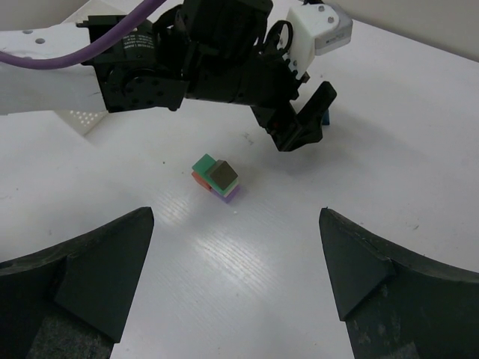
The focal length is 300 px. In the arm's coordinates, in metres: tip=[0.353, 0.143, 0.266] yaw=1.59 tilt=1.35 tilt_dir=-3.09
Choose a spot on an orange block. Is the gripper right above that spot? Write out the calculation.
Orange block: pixel (202, 182)
Spot straight below the gripper: (271, 282)
Error right in the image ≈ -0.092 m
Error up in the image ≈ 0.134 m
Image right, in the arm's axes = (cos(yaw), sin(yaw)) = (cos(1.59), sin(1.59)) = (-0.019, 1.000)
Image up, in the arm's axes = (-sin(yaw), cos(yaw)) = (-1.000, -0.019)
Move = error right × image right + error up × image up = -0.092 × (-0.019, 1.000) + 0.134 × (-1.000, -0.019) = (-0.132, -0.095) m
New position = tip + move = (0.353, 0.143) + (-0.132, -0.095) = (0.221, 0.048) m
Length of the move = √((-0.132)² + (-0.095)²) = 0.163 m
Lined up (within 0.02 m)? 0.163 ≥ 0.02, so no
